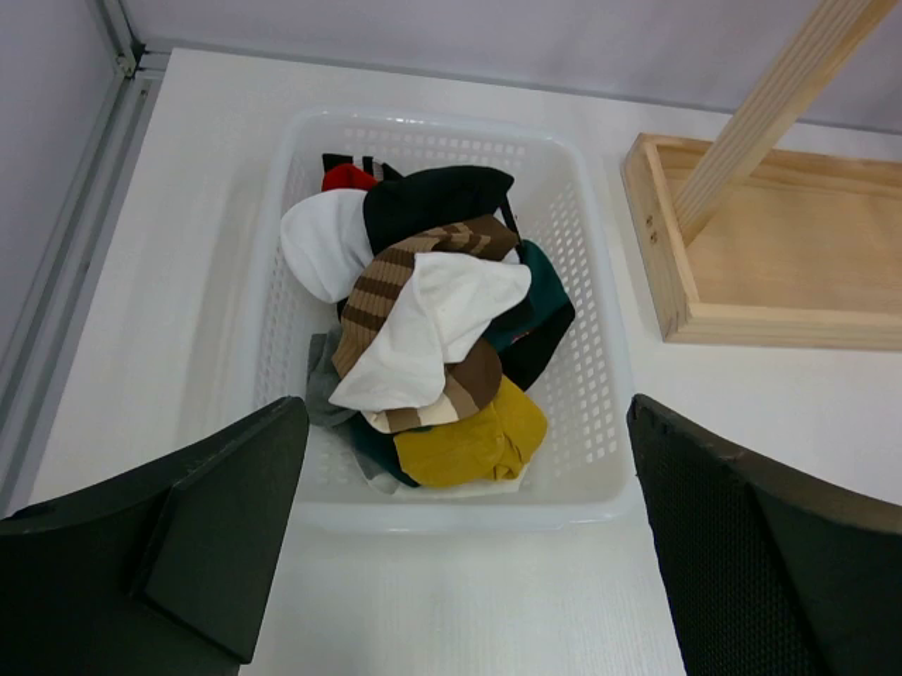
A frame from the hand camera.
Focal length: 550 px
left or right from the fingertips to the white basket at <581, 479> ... Right.
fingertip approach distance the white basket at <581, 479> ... 9.8 cm.
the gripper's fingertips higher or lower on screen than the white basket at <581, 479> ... Higher.
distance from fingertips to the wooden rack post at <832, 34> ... 40.5 cm.
